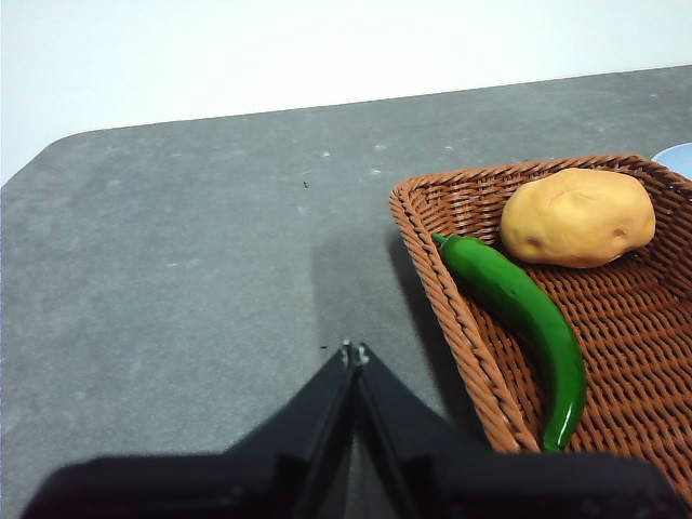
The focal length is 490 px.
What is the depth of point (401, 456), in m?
0.076
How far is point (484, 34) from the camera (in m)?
0.733
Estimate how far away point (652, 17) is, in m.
0.753
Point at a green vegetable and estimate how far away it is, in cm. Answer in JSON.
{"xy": [505, 291], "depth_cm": 27.6}
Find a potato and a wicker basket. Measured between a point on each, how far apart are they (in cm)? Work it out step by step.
Potato: at (575, 216), depth ≈ 29.9 cm
Wicker basket: at (628, 307), depth ≈ 29.9 cm
Gap in the image plane ≈ 6.4 cm
Depth gap = 29.9 − 29.9 = 0.0 cm
Total distance = √(gap in the image plane² + depth gap²) = √(6.4² + 0.0²) = 6.4 cm
